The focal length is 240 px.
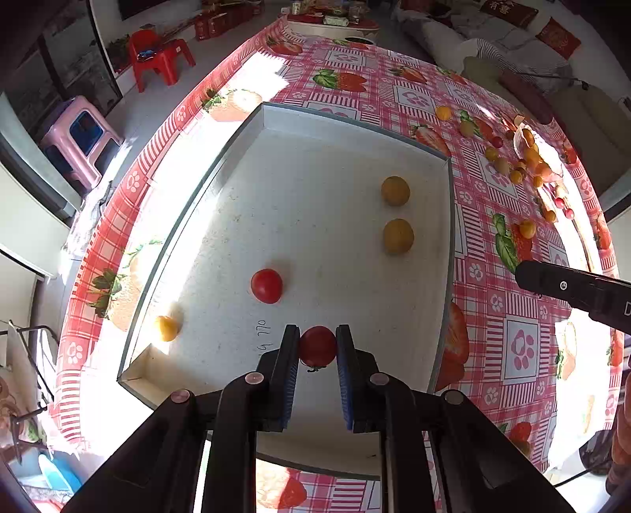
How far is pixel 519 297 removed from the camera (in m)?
0.200

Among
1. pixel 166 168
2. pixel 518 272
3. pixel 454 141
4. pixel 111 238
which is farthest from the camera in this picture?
pixel 454 141

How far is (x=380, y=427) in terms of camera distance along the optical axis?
0.064 m

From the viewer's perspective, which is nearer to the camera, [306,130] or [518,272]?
[518,272]

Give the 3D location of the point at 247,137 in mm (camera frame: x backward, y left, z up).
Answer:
(-212, 71, 133)

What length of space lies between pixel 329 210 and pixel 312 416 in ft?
0.542

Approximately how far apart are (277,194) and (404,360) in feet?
0.572

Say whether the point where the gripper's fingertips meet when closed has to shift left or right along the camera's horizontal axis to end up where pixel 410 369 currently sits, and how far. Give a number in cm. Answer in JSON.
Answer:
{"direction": "right", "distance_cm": 7.1}

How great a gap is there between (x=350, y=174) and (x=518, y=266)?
0.556 ft

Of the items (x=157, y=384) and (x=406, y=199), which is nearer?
(x=157, y=384)

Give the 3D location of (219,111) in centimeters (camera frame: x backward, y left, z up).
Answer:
(-23.1, 11.9, 19.0)

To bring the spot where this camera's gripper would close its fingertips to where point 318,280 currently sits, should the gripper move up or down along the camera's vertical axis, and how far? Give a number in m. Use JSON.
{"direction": "up", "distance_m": 0.027}

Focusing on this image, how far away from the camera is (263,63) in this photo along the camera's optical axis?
0.937ft

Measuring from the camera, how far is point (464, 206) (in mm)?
231

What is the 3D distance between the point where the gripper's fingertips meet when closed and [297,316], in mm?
45

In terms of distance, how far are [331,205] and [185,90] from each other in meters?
1.684

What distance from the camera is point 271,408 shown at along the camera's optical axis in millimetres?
68

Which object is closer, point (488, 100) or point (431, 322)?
point (431, 322)

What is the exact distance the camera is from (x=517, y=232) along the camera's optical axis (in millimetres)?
231

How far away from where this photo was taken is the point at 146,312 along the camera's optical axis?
0.470 ft

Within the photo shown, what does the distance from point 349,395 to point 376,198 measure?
0.183 m

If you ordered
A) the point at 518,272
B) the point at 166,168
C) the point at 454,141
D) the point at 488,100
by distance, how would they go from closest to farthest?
the point at 518,272, the point at 166,168, the point at 454,141, the point at 488,100

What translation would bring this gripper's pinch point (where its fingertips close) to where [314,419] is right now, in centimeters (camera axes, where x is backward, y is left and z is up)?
(-1.9, 0.2, -7.1)

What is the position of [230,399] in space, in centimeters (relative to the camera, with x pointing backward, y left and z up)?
(-6.5, 2.7, -4.0)

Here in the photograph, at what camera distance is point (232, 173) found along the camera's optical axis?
21.2 centimetres

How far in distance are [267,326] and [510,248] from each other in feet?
0.907

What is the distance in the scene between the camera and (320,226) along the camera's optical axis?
7.82 inches
